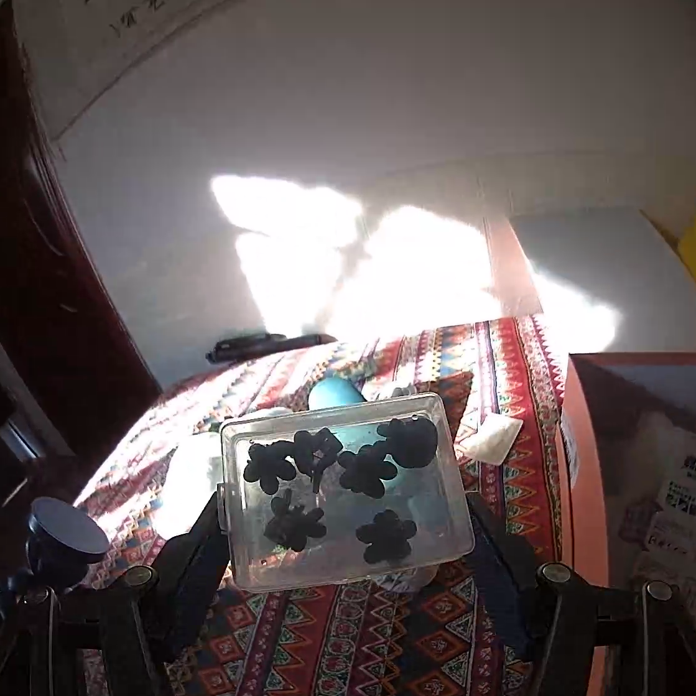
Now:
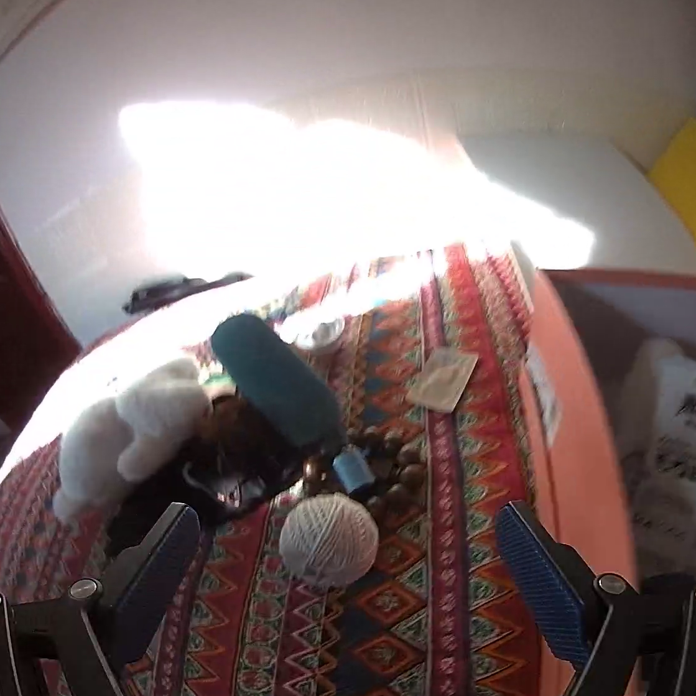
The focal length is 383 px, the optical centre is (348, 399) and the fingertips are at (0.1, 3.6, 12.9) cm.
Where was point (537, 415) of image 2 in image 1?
[565, 466]
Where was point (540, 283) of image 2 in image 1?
[567, 367]
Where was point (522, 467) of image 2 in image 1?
[552, 509]
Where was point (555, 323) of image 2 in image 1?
[577, 394]
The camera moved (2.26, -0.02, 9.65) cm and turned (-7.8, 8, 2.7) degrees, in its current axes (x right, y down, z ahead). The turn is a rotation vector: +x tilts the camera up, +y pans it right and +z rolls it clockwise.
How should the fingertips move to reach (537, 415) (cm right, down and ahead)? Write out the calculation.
Same point in image 1: (565, 466)
Lens distortion: too large to triangulate
Estimated depth ≈ 27.3 cm
Right of the camera ≈ 14.7 cm
Down from the camera ≈ 1.2 cm
Offset = (right, down, depth) − fingertips = (14.7, 1.2, 27.3) − (0.1, 3.6, 12.9) = (14.6, -2.4, 14.4) cm
Would the fingertips close on that exact spot? no
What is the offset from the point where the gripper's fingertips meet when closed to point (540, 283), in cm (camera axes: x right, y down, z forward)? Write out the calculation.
Same point in image 1: (567, 367)
Lens distortion: too large to triangulate
Estimated depth ≈ 23.6 cm
Right of the camera ≈ 13.5 cm
Down from the camera ≈ -8.1 cm
Offset = (right, down, depth) − fingertips = (13.5, -8.1, 23.6) − (0.1, 3.6, 12.9) = (13.4, -11.7, 10.7) cm
Would the fingertips close on that exact spot? no
